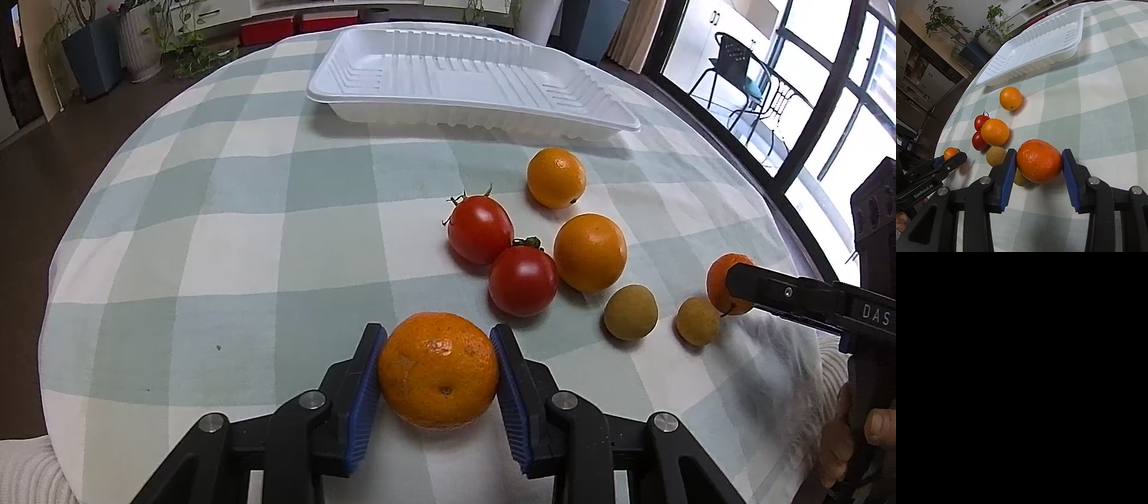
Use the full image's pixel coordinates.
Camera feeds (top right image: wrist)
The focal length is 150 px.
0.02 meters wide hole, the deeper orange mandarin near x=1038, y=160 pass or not No
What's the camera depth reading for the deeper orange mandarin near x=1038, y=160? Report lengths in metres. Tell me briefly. The deeper orange mandarin near x=1038, y=160 is at a depth of 0.100 meters.
